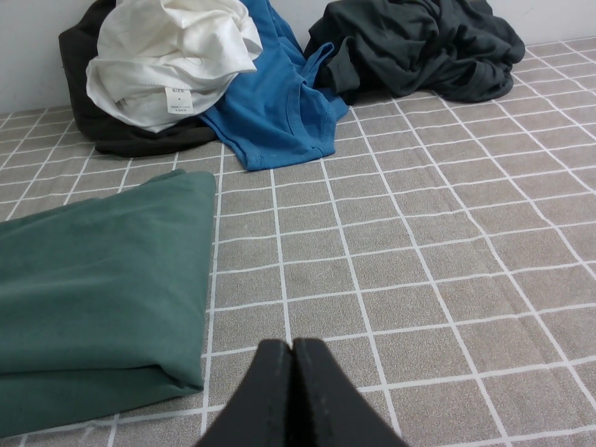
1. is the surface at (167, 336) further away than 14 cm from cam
yes
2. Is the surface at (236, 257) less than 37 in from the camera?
yes
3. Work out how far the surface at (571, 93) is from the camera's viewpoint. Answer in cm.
60.8 cm
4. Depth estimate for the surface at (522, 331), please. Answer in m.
0.329 m
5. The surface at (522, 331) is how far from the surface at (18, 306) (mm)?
286 mm
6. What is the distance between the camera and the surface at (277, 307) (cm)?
36.6 cm
